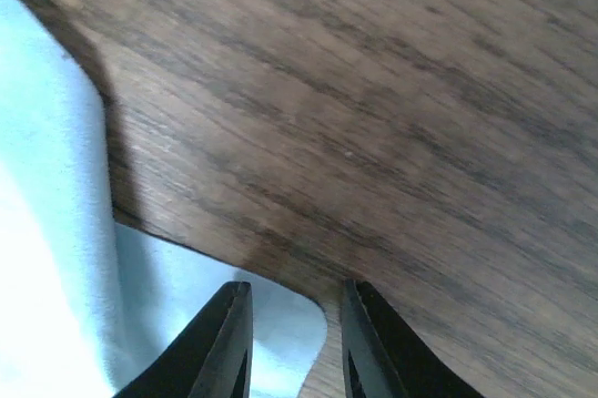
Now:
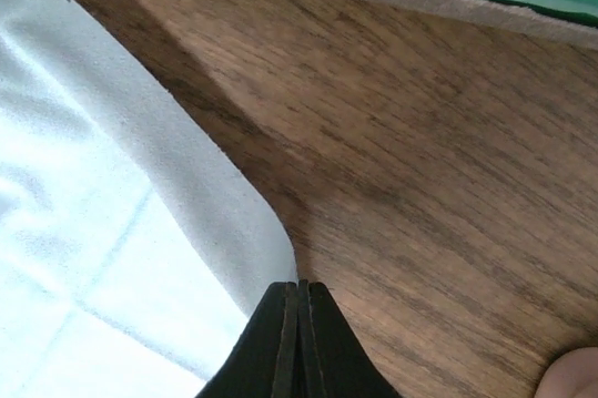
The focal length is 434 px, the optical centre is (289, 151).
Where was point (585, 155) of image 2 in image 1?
out of view
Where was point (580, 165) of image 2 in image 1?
out of view
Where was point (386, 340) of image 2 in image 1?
[547, 338]
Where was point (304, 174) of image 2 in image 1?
[447, 108]
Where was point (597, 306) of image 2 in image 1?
out of view
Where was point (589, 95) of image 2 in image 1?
out of view
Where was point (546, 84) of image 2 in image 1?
out of view
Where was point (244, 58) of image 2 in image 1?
out of view
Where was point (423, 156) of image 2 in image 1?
out of view
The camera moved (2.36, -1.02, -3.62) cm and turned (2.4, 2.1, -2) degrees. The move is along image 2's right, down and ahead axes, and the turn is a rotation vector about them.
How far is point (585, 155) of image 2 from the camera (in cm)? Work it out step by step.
In image 1: out of view, so can't triangulate
Depth ≈ 11.9 cm
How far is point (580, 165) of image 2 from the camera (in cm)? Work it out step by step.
In image 1: out of view, so can't triangulate
Depth ≈ 12.0 cm
